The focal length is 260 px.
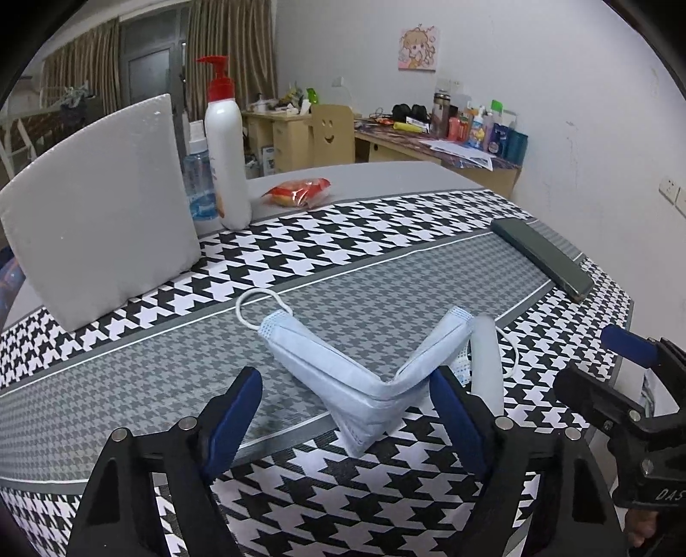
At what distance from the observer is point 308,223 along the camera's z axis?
28.2 centimetres

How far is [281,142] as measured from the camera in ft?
5.260

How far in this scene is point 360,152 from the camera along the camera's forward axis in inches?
38.37

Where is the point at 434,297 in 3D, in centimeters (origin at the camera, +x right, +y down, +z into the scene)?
(7.3, -0.1, 20.8)

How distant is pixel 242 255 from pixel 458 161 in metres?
0.655

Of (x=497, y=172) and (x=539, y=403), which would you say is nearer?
(x=539, y=403)

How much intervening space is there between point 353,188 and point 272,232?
0.165 m

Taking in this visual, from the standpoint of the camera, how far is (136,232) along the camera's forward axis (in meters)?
0.156

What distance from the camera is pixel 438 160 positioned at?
2.011ft

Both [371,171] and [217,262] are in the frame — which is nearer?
[217,262]

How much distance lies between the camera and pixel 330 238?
262 mm

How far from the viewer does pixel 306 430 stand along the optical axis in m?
0.128

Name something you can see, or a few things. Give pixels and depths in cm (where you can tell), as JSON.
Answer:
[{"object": "light blue face mask", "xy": [343, 381], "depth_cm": 11.5}, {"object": "clear blue bottle", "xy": [199, 180]}, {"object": "white foam block", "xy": [99, 205]}, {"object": "red-pump lotion bottle", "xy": [227, 158], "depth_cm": 21.3}, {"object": "houndstooth table cloth", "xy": [386, 239], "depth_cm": 26.7}, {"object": "red snack pack", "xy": [299, 193], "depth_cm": 29.9}]

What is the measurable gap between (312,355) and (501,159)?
1.081 metres

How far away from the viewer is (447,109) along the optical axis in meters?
0.876

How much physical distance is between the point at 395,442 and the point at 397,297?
112 mm

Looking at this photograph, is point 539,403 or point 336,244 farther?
point 336,244

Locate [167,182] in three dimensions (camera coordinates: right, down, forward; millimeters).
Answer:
(-133, -87, 151)
